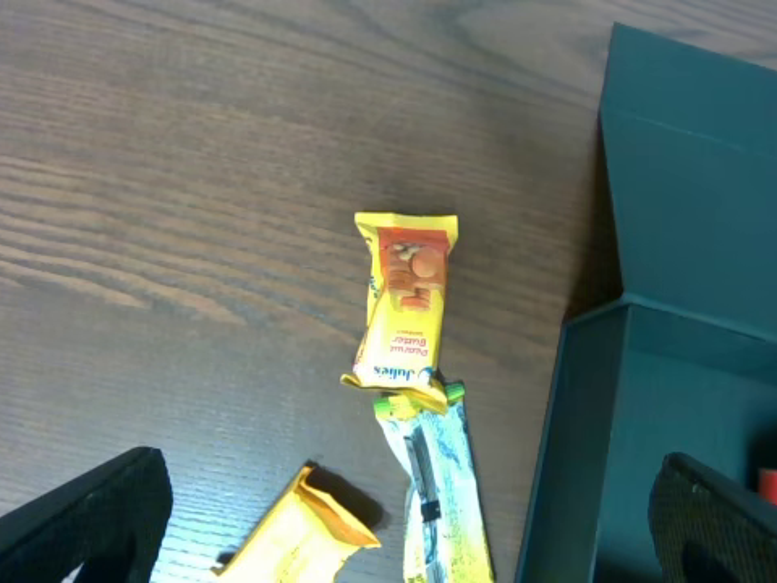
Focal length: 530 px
Sideways move to line up with the small yellow packet located at column 300, row 544, please. I need it in cm.
=> left 5.6cm
Forward gap along the gripper's axis between gripper tips and the small yellow packet located at column 300, row 544? I need it in cm.
=> 12.0cm
how about the small yellow packet located at column 300, row 544, up or down from the gripper axis in the gripper cam?
=> down
